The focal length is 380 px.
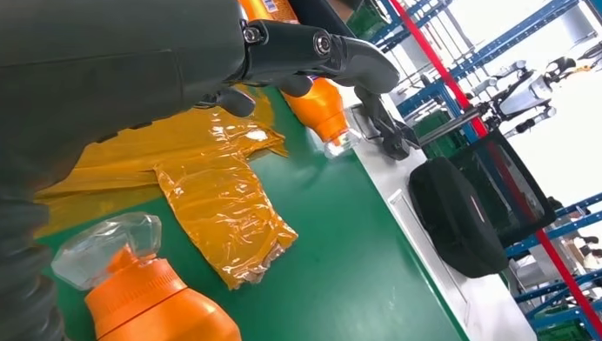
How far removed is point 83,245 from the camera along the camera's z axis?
195mm

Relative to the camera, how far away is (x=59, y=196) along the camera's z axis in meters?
0.24

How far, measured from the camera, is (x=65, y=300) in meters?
0.21

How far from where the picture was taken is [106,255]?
0.20 meters

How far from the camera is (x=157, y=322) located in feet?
0.63
